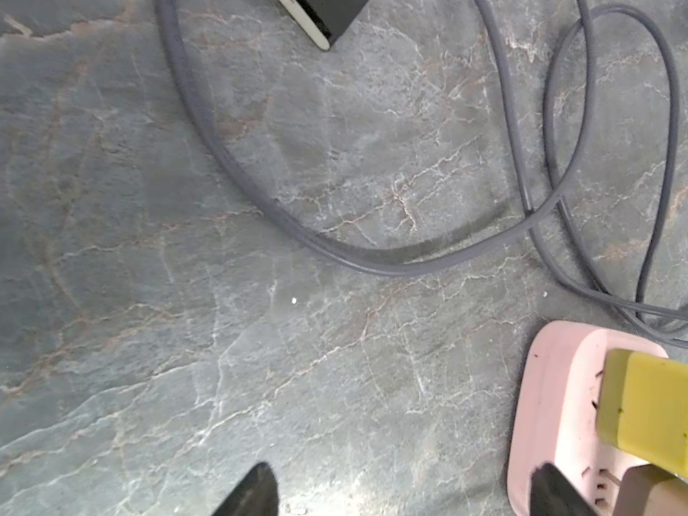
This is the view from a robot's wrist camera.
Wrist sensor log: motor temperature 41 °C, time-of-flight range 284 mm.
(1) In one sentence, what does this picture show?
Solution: It shows a robot gripper's view of a veined grey surface with a looping cable, a pink holder containing a yellow item, and a partly visible dark object.
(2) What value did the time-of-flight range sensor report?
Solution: The time-of-flight range sensor reported 284 mm.
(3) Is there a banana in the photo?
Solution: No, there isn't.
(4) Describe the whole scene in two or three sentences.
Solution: A grey, marble-patterned surface with pale and brownish veins fills most of the view, with a dark grey cable curving and looping across it. A pink holder with a yellow block-shaped item in it sits at the lower right, and part of a dark object with a pale edge shows at the top. Two dark, blurry gripper tips poke in from the bottom edge.
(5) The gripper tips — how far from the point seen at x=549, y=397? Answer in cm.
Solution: 13.4
